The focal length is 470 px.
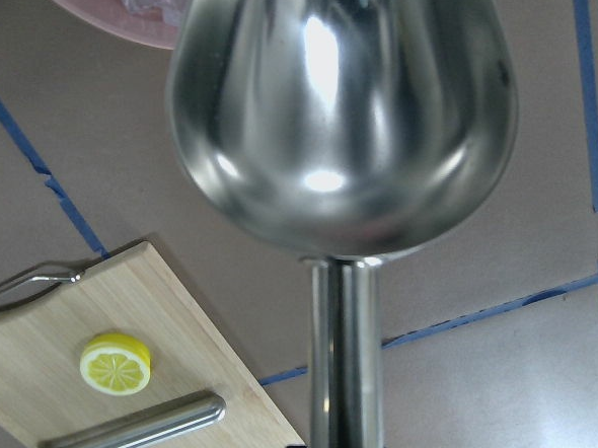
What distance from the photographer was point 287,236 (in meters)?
0.109

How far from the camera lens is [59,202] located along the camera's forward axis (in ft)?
1.190

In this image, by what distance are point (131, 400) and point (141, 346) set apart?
0.075 meters

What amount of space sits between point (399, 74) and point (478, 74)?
0.022 metres

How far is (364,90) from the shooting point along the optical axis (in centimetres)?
10.4

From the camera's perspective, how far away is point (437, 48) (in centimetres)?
10.7

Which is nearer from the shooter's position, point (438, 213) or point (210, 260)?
point (438, 213)

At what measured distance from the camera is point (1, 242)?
37.8 cm

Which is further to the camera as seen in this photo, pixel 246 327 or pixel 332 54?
pixel 246 327

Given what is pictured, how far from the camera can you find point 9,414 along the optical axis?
0.448 m

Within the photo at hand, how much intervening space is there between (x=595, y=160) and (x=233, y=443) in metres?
0.426

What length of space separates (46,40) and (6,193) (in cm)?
12.4

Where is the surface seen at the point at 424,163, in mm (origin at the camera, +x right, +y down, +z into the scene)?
(28, -14, 107)

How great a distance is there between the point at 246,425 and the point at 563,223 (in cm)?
35.1

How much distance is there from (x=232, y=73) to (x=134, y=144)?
0.848 ft

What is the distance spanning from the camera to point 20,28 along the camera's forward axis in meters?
0.301

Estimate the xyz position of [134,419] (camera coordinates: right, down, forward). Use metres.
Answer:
(-0.161, 0.191, 0.458)

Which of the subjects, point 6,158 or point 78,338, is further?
point 78,338

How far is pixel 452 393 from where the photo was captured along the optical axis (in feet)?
1.610

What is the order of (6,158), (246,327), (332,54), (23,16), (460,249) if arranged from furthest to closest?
(246,327) > (460,249) > (6,158) > (23,16) > (332,54)

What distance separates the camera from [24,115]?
0.329 metres

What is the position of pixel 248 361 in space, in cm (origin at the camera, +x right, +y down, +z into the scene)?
(-4.8, 13.3, 45.4)

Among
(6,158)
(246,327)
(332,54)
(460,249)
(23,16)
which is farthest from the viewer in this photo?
(246,327)
